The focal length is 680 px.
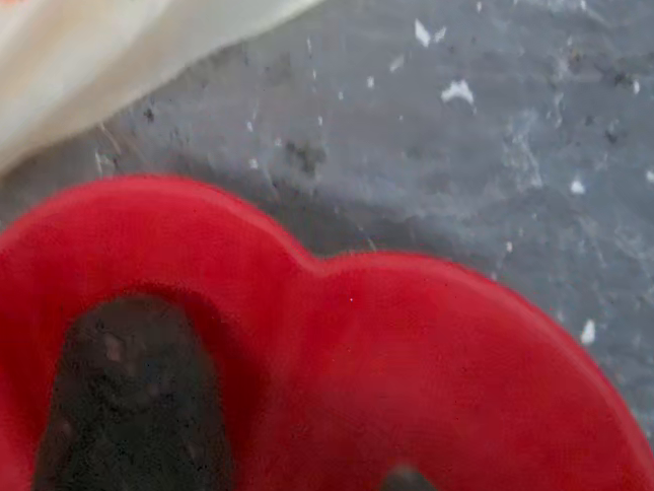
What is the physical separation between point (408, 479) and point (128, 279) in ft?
0.33

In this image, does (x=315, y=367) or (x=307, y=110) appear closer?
(x=315, y=367)

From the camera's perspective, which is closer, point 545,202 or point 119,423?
point 119,423

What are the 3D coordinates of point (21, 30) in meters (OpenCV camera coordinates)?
(-0.068, -0.044, 0.138)

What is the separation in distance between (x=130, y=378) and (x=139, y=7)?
0.09 m

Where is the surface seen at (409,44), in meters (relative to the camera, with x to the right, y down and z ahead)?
(0.029, -0.071, 0.265)

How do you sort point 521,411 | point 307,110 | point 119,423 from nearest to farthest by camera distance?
point 119,423 → point 521,411 → point 307,110

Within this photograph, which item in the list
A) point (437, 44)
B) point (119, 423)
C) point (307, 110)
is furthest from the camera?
point (437, 44)

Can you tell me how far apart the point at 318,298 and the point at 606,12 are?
0.603 ft

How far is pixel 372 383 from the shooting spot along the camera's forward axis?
193 mm

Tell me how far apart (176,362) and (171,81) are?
0.11 m

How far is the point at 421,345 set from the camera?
0.19m

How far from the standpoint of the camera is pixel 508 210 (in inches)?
9.98

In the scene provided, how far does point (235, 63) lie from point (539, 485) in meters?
0.14

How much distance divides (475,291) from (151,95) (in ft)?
0.39

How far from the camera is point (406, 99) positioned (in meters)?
0.26

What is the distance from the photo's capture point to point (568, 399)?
185mm

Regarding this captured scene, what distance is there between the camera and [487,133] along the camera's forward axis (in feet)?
0.86

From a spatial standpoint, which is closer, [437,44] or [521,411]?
[521,411]

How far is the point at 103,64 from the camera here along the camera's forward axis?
6.51 inches

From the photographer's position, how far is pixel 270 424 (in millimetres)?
200

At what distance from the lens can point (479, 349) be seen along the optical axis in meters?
0.19

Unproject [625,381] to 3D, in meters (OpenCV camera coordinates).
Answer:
(0.081, 0.034, 0.246)
